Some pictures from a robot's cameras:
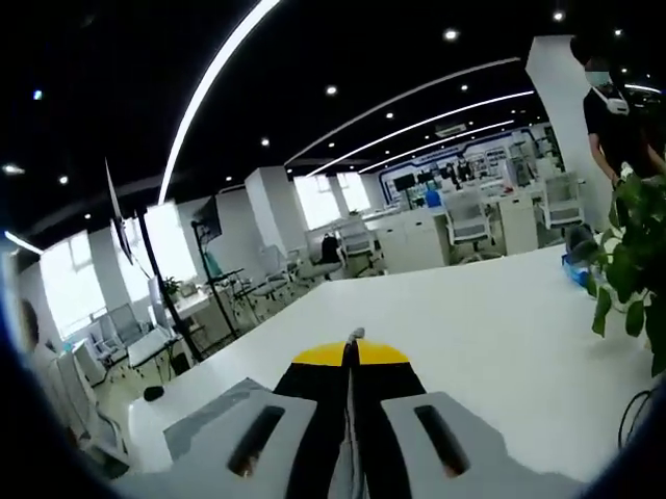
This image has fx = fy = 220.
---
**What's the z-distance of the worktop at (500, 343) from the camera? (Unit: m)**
0.34 m

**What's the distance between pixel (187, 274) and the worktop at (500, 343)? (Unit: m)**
4.87 m

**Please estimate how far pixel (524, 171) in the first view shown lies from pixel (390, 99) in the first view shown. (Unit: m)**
2.47 m

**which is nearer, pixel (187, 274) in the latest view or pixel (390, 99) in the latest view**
pixel (390, 99) in the latest view

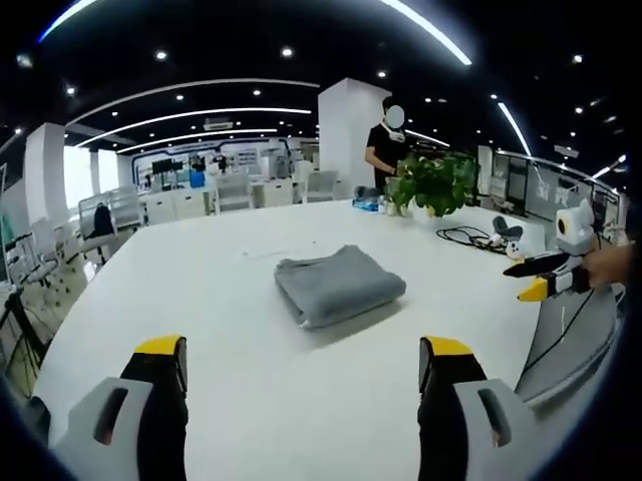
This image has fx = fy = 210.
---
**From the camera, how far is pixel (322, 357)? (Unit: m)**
0.24 m

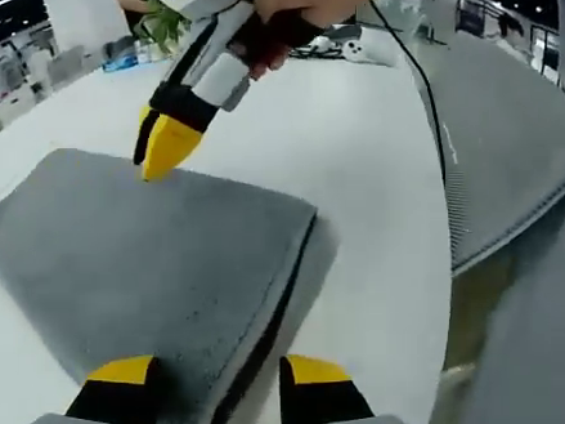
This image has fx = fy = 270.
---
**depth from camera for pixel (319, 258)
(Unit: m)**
0.19 m

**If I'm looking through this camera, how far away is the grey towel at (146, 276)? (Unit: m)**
0.15 m

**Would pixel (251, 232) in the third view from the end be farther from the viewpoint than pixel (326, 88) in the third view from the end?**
yes

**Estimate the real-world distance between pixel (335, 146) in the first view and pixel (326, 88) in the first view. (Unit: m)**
2.34 m

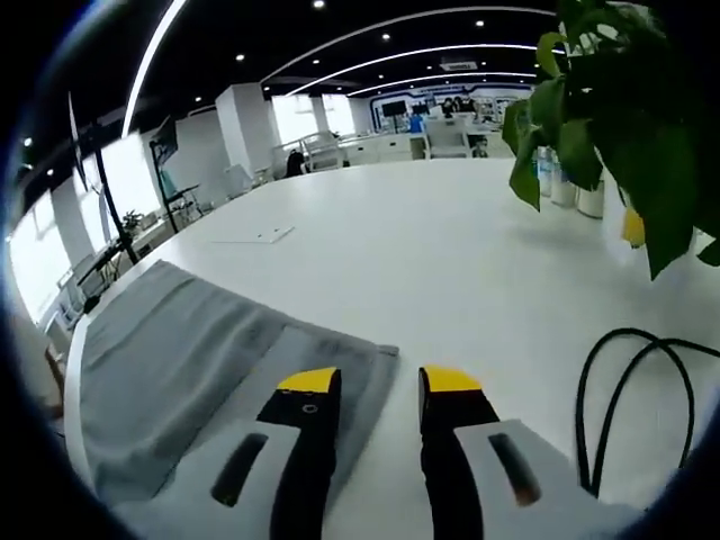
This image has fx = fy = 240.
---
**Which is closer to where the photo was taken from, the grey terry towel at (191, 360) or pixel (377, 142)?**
the grey terry towel at (191, 360)

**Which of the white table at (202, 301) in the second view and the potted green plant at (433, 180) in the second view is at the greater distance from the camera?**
the potted green plant

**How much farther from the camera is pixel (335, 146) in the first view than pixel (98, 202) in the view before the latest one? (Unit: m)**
4.81 m

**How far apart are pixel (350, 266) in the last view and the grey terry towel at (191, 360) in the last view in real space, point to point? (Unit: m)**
0.19 m

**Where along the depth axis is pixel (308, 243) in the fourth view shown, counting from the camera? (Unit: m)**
0.32 m

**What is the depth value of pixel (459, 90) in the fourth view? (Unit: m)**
4.70 m

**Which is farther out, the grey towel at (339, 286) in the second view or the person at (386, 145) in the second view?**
the person

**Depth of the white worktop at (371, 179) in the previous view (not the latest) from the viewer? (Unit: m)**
0.25 m

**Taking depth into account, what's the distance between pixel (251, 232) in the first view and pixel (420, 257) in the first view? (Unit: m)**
3.88 m

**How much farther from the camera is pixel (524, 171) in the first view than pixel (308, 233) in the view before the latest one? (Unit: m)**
1.94 m

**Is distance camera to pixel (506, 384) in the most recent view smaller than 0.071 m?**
no

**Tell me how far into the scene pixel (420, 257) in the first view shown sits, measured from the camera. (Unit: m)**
2.62 m

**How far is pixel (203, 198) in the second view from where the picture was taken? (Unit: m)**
2.40 m

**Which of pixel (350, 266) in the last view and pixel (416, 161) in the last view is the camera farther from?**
pixel (416, 161) in the last view

